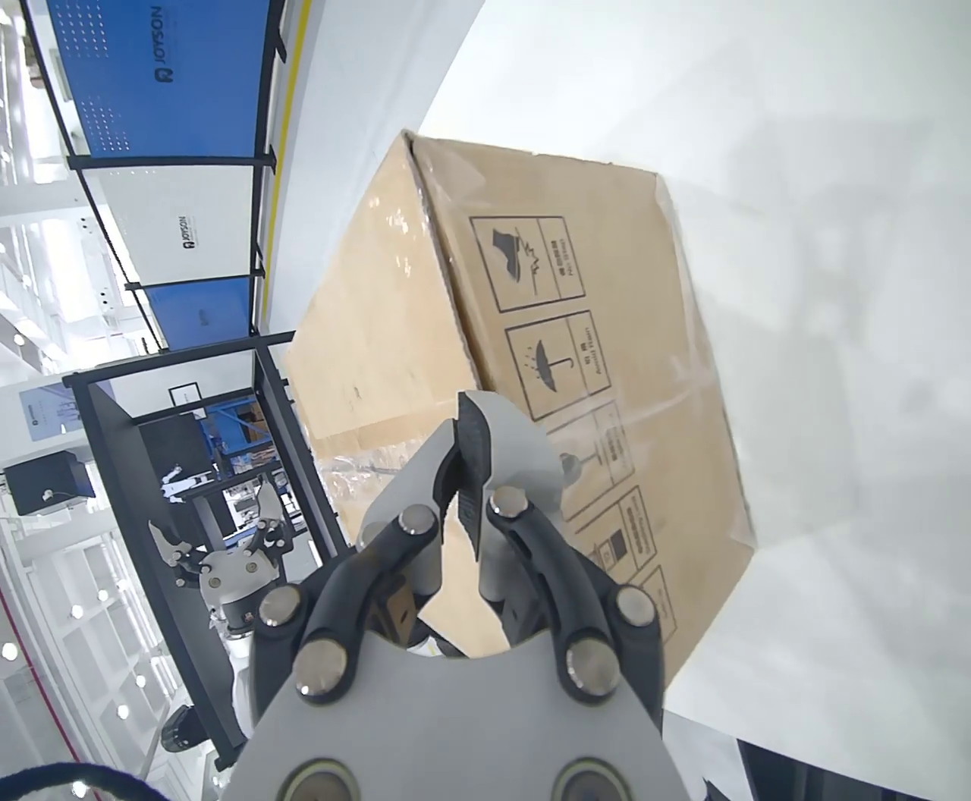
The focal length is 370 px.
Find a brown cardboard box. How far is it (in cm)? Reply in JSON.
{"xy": [534, 279], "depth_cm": 13.7}
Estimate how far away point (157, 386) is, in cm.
273.3
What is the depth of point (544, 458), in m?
0.096
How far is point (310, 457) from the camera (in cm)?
72.6
